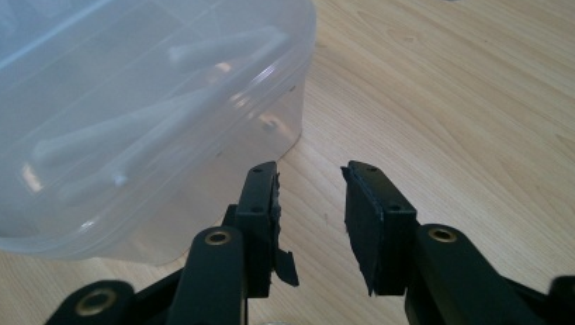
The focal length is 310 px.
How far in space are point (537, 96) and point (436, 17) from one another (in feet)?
0.409

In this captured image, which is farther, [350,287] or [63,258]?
[350,287]

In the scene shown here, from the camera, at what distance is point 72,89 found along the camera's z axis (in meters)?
0.292

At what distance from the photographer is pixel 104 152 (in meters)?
0.252

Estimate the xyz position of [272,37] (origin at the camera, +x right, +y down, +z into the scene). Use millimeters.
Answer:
(-8, -63, 153)

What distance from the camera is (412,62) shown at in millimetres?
296

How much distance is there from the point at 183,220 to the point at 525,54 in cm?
34.7

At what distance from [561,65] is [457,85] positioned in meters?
0.105

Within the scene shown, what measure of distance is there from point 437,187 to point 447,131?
5.5cm

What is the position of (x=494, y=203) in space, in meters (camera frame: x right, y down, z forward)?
(0.162, 0.032, 0.238)

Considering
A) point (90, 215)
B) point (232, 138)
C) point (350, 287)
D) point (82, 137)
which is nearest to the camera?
point (90, 215)

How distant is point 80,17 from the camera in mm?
334

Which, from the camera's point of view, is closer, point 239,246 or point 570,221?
point 239,246

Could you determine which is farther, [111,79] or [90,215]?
[111,79]

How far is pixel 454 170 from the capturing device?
249 millimetres

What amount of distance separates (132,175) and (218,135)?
44 mm

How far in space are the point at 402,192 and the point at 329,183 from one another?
5.8 centimetres

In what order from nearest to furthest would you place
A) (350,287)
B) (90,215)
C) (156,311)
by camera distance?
(156,311)
(90,215)
(350,287)

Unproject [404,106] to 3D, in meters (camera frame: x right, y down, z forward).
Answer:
(0.106, -0.051, 0.276)

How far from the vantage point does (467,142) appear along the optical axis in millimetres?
260

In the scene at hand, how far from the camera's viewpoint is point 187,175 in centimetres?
15.1

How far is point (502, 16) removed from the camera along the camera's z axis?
319mm

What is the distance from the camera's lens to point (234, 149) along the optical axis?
0.614 ft
